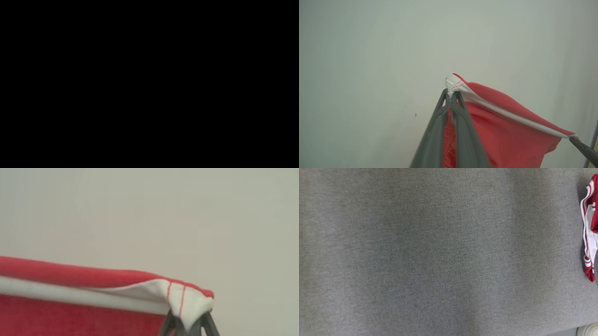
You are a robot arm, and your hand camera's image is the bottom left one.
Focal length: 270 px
Tell me how far into the scene the spot at pixel (269, 306) sits, measured from the camera. Roughly is fine. Answer: 313 millimeters
I need the actual distance from the spot at pixel (251, 208) to the spot at pixel (269, 306), not the on-screen one. Roughly is fine. Answer: 129 millimeters
Is the spot at pixel (220, 171) nearer the camera than the spot at pixel (254, 332), or is it the reverse? Answer: the spot at pixel (254, 332)
Quick one: depth of the spot at pixel (251, 208)? Roughly is fine. Answer: 337 millimeters
I want to know how far the spot at pixel (292, 216) is from the camera. Roughly is fine. Answer: 321 millimeters
